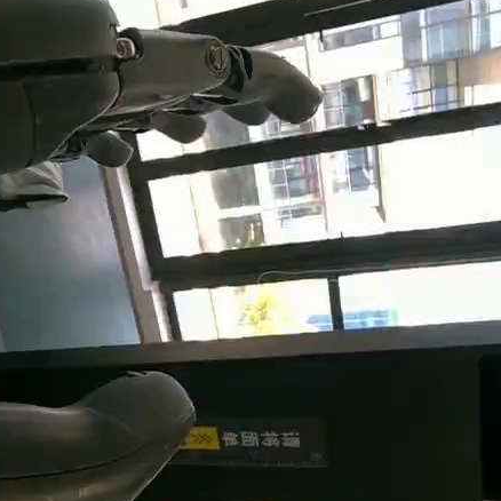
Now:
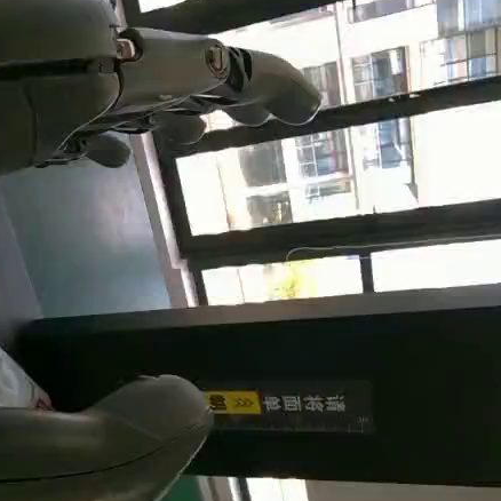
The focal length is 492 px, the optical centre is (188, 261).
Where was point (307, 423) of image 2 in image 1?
[262, 459]
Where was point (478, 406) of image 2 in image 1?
[425, 442]
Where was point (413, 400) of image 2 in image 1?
[364, 437]
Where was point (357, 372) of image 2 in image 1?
[311, 409]
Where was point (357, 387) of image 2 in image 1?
[312, 423]
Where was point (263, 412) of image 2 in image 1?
[221, 447]
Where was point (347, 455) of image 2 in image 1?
[302, 490]
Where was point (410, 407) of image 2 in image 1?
[361, 443]
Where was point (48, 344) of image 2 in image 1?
[10, 379]
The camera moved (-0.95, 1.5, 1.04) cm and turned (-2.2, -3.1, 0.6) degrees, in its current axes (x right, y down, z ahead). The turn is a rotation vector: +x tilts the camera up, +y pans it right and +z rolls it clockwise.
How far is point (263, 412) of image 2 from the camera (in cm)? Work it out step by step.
In image 1: (221, 447)
Lens distortion: small
Corrected for the turn = (221, 447) rotated by (2.2, 3.1, -0.6) degrees = (249, 426)
Parallax in x = 249 - 263 = -14 px
Pixels from centre = 249 - 188 = 61 px
Depth = (focal length * move right - pixels from centre * move ahead) / parallax = (492 * (-0.95) - 61 * 1.04) / (-14) = (-467.4 - 63.44) / (-14) = -530.84 / (-14) = 37.9 cm
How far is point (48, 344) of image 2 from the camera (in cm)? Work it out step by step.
In image 1: (10, 379)
Lens distortion: small
Corrected for the turn = (10, 379) rotated by (2.2, 3.1, -0.6) degrees = (42, 359)
Parallax in y = 359 - 344 = 15 px
Pixels from centre = 359 - 261 = 98 px
Depth = (focal length * move down - pixels from centre * move ahead) / parallax = (492 * 1.5 - 98 * 1.04) / 15 = (738 - 101.92) / 15 = 636.08 / 15 = 42.4 cm
